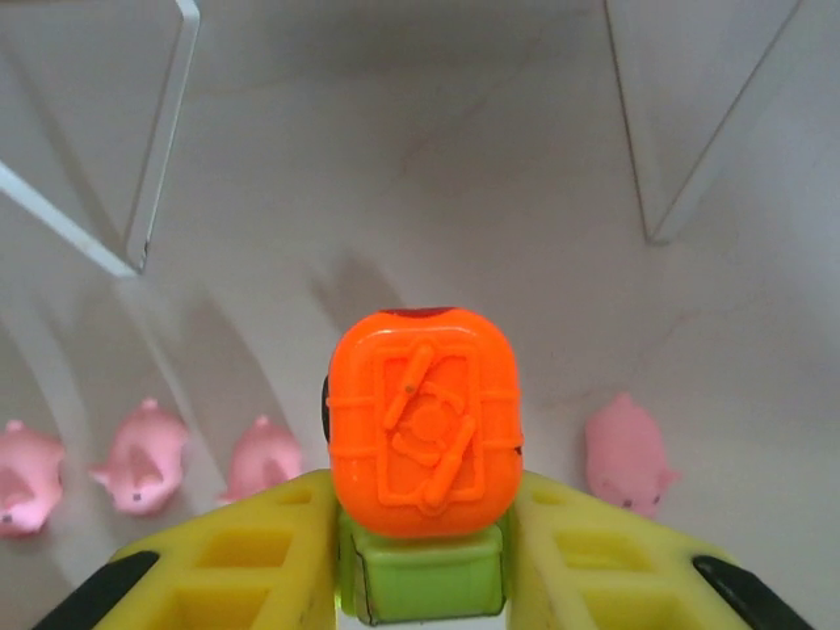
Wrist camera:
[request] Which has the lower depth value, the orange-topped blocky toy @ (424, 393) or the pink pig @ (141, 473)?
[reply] The orange-topped blocky toy.
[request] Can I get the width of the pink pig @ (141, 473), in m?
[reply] 0.034 m.
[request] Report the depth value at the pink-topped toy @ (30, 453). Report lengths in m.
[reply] 0.227 m.
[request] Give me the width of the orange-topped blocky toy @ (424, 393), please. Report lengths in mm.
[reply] 26 mm.
